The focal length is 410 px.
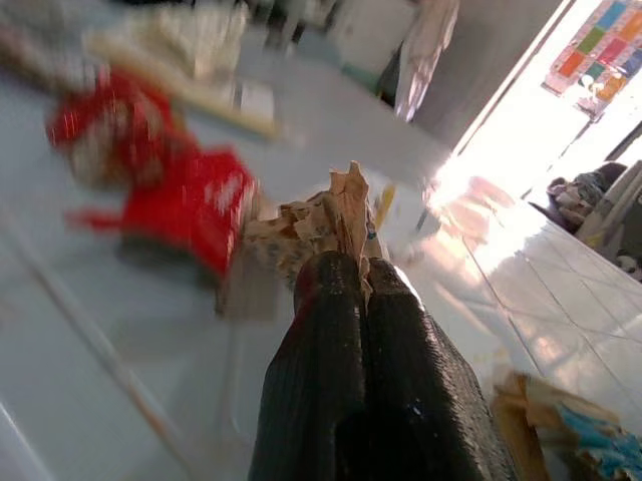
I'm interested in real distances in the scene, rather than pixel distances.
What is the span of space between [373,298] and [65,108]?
204 millimetres

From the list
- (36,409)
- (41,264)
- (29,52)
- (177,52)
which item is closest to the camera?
(36,409)

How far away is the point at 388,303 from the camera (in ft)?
0.241

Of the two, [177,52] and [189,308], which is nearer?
[189,308]

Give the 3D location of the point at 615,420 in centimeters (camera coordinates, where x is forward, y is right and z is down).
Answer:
(20.7, 14.8, 9.2)

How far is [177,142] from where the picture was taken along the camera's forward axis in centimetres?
22.0

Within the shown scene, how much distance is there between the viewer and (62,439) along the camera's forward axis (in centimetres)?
11.6

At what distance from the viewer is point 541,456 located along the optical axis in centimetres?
19.0

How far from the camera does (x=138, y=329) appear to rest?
0.504ft

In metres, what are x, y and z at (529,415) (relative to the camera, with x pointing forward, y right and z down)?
(0.197, 0.099, 0.085)

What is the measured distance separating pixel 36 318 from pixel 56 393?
30 millimetres

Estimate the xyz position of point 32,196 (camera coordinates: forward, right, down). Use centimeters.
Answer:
(18.0, -12.9, -1.9)

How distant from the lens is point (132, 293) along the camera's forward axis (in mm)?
165

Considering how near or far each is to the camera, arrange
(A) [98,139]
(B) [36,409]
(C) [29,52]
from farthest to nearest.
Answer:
(C) [29,52], (A) [98,139], (B) [36,409]

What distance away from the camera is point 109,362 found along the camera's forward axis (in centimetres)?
14.0

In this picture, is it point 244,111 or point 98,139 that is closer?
point 98,139

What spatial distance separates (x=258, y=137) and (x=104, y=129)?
0.175 meters

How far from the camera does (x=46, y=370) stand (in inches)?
5.06

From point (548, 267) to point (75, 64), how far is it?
1.709ft

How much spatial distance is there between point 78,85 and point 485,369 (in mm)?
306

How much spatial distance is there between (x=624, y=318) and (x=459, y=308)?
1.078 feet

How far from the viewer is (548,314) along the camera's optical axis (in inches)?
14.96

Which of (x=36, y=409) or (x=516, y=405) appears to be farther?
(x=516, y=405)
